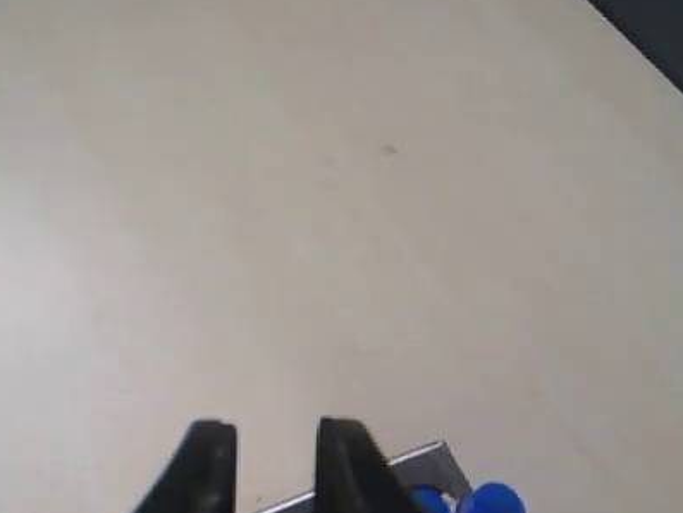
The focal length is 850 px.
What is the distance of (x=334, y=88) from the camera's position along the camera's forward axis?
1.508 ft

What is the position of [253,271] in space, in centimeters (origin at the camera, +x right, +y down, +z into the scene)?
(-3.8, 0.6, 36.8)

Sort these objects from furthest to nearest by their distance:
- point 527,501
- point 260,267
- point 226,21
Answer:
point 226,21, point 260,267, point 527,501

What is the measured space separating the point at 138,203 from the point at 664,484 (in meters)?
0.247

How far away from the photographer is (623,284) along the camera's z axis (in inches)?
16.02

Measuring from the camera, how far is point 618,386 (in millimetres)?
369

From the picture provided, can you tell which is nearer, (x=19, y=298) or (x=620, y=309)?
(x=19, y=298)

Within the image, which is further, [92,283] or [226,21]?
[226,21]

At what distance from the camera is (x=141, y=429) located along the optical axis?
31.0 centimetres

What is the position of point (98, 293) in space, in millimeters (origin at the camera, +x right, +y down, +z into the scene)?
(-100, 15, 344)

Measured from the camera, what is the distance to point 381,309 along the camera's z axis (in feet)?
1.211

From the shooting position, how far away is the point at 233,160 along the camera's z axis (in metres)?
0.409

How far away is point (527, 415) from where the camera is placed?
0.350 meters

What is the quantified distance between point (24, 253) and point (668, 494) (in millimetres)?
275

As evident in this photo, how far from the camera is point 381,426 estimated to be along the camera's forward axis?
1.090ft

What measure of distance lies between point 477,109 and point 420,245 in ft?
0.365

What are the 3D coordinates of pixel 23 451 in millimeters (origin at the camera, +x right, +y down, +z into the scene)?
(-113, 69, 295)

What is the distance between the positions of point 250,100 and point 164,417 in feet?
0.623

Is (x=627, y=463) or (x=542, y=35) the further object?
(x=542, y=35)

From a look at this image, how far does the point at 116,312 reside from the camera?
0.340 m

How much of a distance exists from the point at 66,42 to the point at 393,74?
178 millimetres

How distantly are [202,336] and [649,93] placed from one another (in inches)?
12.48

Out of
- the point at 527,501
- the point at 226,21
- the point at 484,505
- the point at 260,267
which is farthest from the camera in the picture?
the point at 226,21
